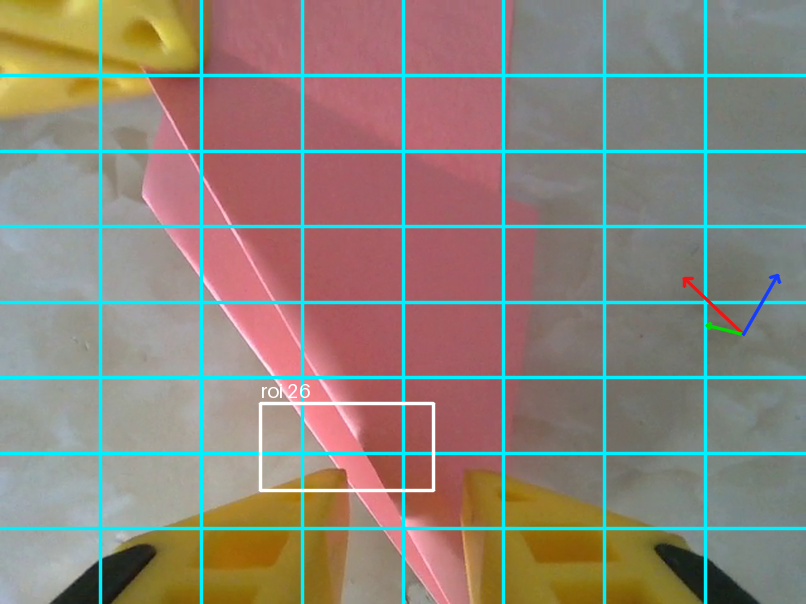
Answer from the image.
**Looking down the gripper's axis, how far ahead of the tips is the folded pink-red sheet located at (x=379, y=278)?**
4.0 cm

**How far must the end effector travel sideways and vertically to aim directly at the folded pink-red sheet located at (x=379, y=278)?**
left: 0.6 cm, up: 2.8 cm

